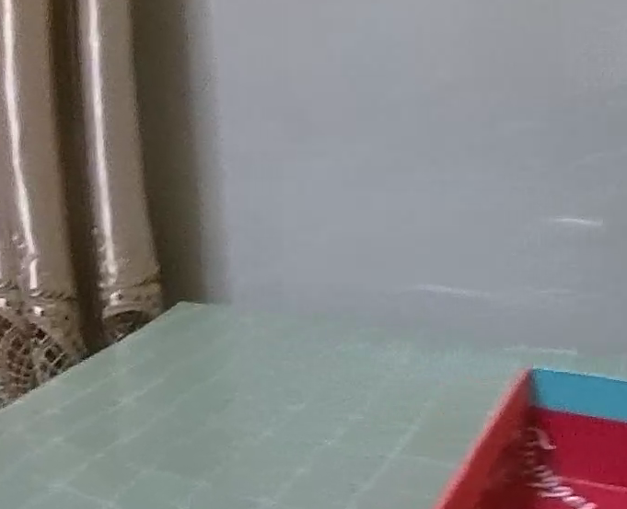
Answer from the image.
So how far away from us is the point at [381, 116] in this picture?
56.9 cm
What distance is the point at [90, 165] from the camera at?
60.0 cm
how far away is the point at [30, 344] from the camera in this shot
59.7 cm
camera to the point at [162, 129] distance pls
67.6 cm
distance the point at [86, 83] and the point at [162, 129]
11.0 cm
